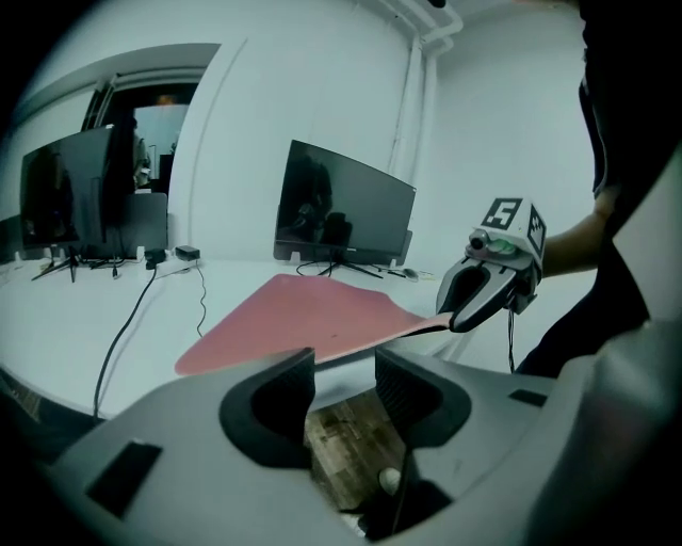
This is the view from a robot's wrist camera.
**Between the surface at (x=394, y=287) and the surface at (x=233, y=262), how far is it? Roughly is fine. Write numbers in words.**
six hundred seventy-one millimetres

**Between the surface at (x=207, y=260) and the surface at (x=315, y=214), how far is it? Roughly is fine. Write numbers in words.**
four hundred seventy-four millimetres

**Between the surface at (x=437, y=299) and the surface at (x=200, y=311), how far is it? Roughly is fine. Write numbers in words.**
four hundred forty-five millimetres

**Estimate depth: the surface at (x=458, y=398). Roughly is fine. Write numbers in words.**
thirty-five millimetres

